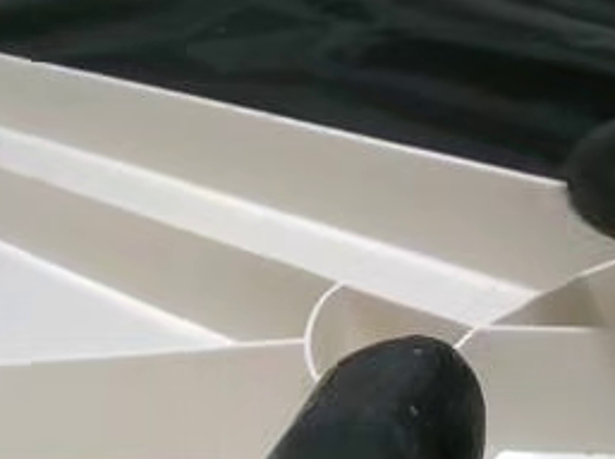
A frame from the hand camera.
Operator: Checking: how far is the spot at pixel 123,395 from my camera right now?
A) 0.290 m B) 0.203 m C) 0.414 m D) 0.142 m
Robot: B
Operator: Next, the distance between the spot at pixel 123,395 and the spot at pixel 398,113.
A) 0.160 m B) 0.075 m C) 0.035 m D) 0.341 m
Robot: A
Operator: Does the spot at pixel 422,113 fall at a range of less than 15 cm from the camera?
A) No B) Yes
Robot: A
